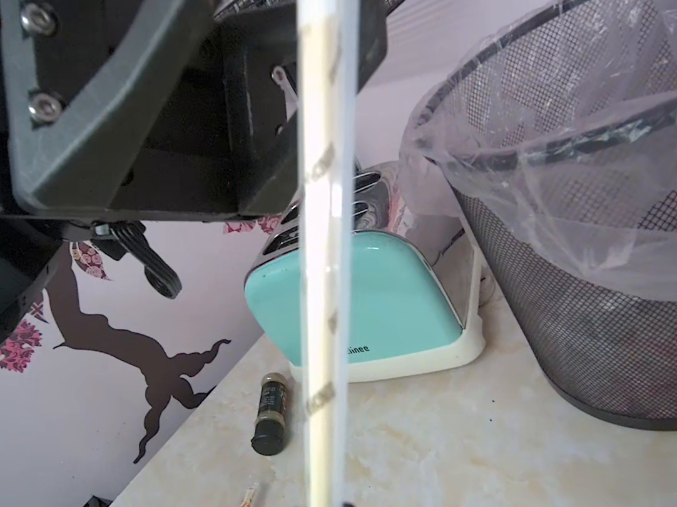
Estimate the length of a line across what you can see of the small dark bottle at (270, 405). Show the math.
Real span ≈ 11.1 cm
Edge pixels: (267, 455), (272, 373)
Span in pixels = √((272 - 267)² + (455 - 373)²) = 82 px
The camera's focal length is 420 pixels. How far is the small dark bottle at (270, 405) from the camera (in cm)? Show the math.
Depth = focal length × real span / span in pixels = 420 × 11.1 / 82 = 56.9 cm
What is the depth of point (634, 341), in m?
0.29
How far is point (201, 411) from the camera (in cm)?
71.8
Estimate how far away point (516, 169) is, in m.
0.22
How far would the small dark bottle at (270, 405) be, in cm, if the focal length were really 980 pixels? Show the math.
Depth = focal length × real span / span in pixels = 980 × 11.1 / 82 = 132.7 cm
